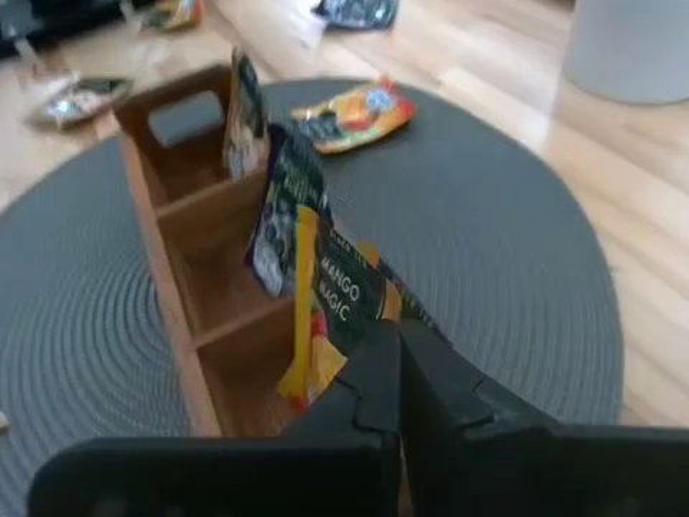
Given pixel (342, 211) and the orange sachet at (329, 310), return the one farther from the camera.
pixel (342, 211)
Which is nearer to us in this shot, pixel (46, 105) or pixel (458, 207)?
pixel (458, 207)
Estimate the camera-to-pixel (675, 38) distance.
25.7 cm
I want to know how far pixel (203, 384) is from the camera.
15.7 cm
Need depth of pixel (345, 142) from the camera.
29.5 cm
